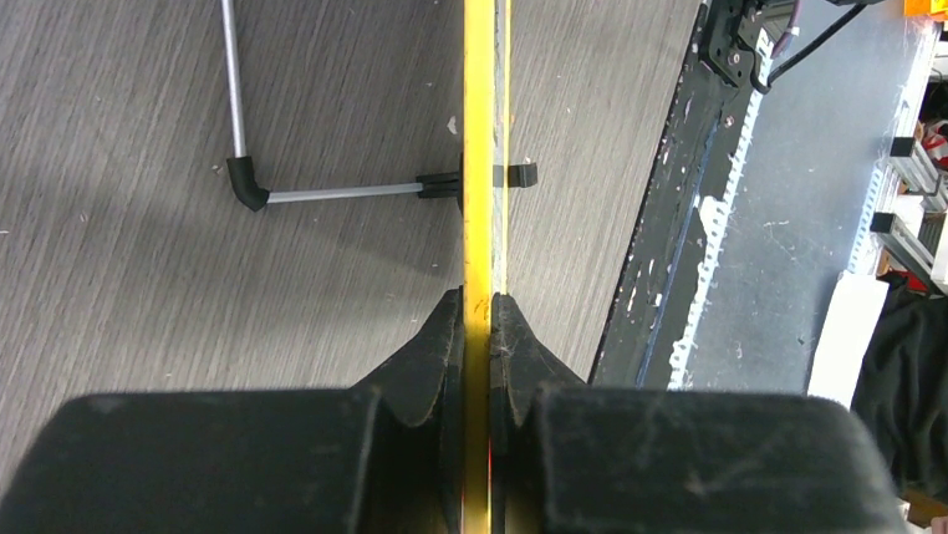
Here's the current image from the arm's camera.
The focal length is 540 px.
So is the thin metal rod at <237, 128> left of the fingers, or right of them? Left
